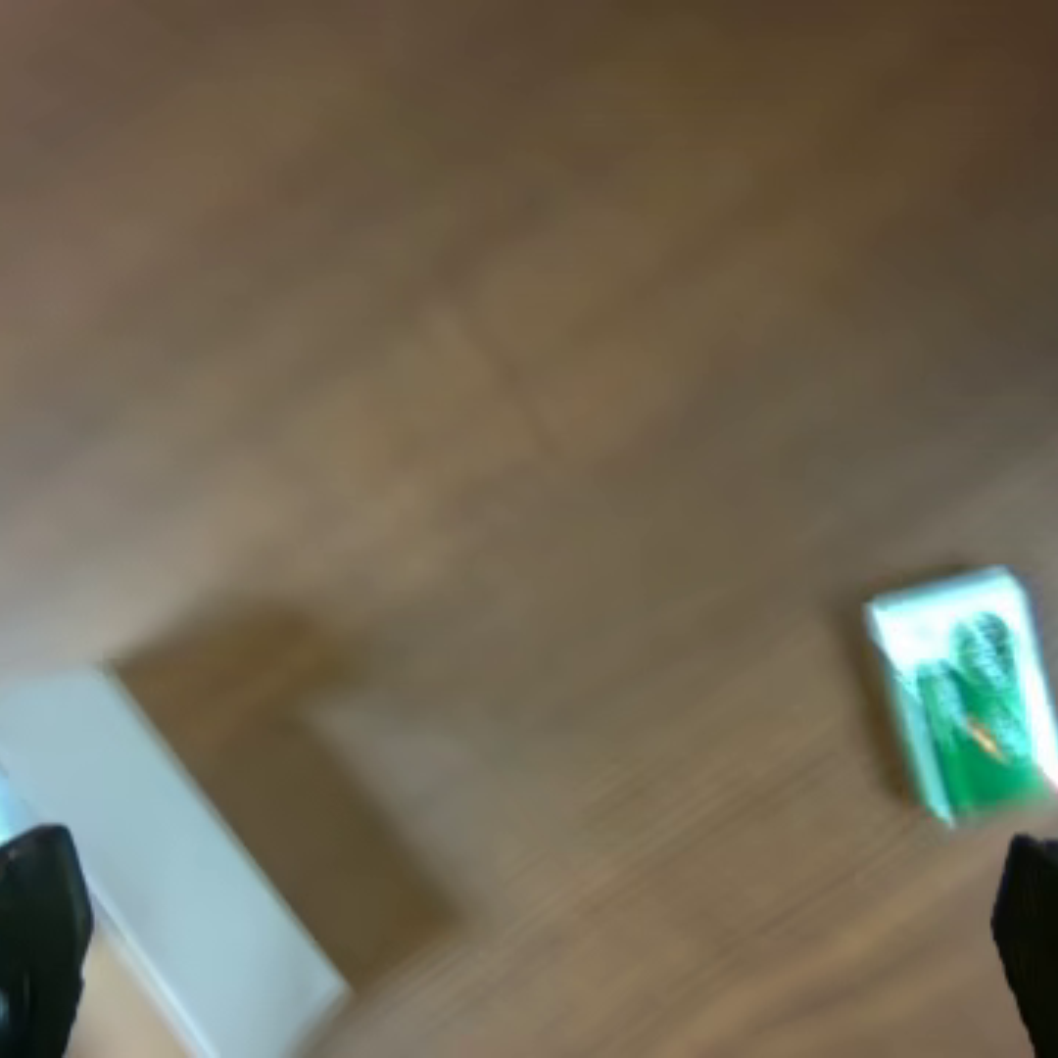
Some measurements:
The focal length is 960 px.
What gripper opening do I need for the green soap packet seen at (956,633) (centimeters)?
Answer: 6.0
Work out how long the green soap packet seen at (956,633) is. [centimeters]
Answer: 9.3
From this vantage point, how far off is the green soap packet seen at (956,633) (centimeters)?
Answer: 38.9
